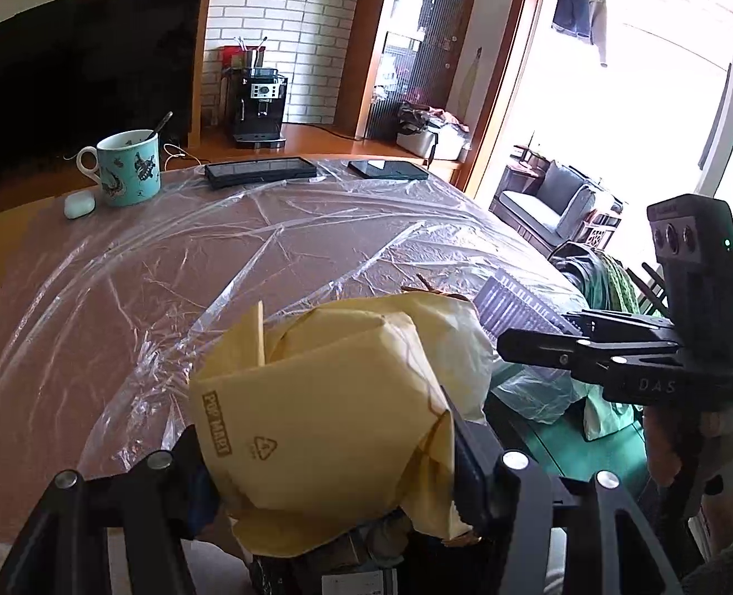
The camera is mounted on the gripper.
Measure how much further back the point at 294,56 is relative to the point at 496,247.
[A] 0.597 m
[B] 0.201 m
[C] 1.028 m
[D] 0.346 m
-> [C] 1.028 m
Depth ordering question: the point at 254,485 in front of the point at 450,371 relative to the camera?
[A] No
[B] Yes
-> [B] Yes
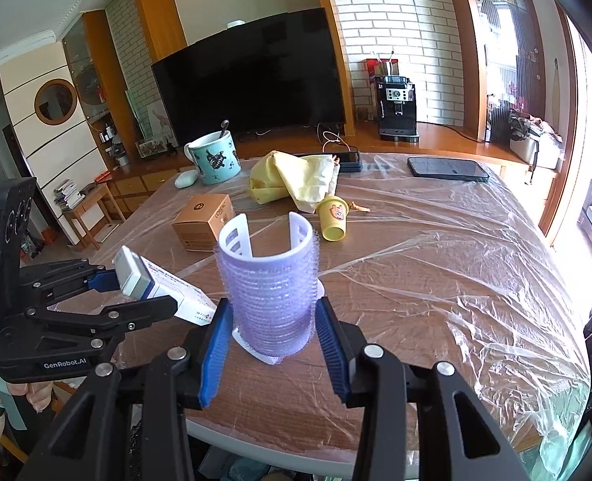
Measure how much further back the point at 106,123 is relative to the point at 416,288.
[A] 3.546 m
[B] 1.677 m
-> [B] 1.677 m
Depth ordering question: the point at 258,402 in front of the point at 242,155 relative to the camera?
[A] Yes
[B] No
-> [A] Yes
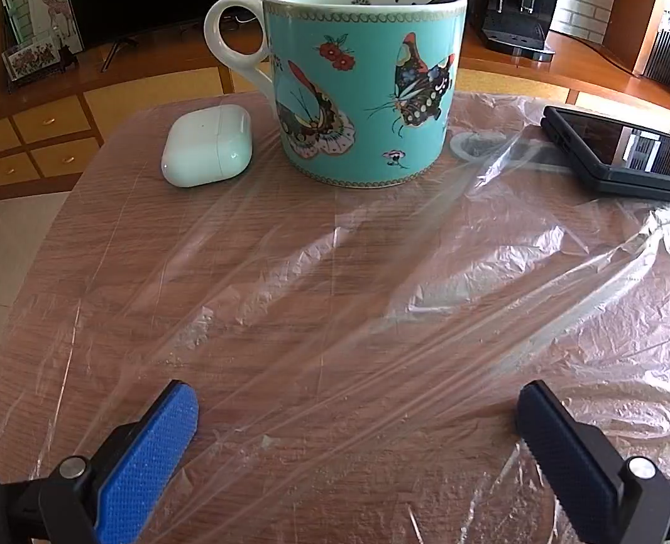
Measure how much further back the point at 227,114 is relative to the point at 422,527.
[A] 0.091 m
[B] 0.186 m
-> [A] 0.091 m
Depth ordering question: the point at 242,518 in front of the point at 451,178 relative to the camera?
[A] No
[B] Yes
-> [B] Yes
